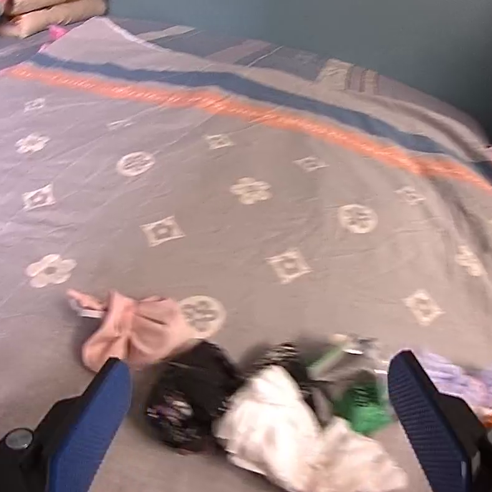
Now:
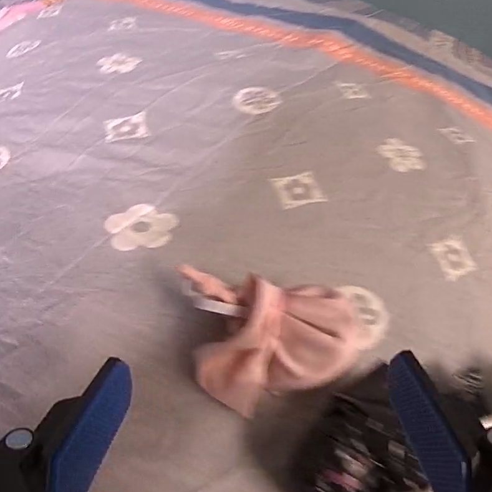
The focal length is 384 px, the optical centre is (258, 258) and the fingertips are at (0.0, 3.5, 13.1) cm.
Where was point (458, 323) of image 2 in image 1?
[289, 314]
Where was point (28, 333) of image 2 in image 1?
out of view
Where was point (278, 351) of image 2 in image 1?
[132, 338]
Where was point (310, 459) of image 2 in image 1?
[149, 401]
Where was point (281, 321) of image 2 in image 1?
[132, 319]
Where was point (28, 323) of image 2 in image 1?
out of view
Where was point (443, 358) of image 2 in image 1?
[271, 340]
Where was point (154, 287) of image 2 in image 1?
[60, 309]
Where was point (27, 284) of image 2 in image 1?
out of view
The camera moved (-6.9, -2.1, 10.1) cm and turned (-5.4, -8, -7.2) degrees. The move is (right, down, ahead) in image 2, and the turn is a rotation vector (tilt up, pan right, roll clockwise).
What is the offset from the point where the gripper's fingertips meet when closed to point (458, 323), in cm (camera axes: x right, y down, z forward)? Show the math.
In image 1: (289, 314)
Lens distortion: too large to triangulate
Depth ≈ 24.0 cm
Right of the camera ≈ 13.9 cm
Down from the camera ≈ 4.6 cm
Offset = (right, down, depth) - fingertips = (13.9, 4.6, 24.0) - (0.0, 3.5, 13.1) = (13.9, 1.1, 10.9) cm
Between the fingers? no
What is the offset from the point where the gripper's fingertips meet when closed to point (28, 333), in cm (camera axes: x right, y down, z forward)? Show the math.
In image 1: out of view, so can't triangulate
Depth ≈ 17.7 cm
Right of the camera ≈ -12.4 cm
Down from the camera ≈ 4.1 cm
Offset = (right, down, depth) - fingertips = (-12.4, 4.1, 17.7) - (0.0, 3.5, 13.1) = (-12.4, 0.6, 4.6) cm
Between the fingers? no
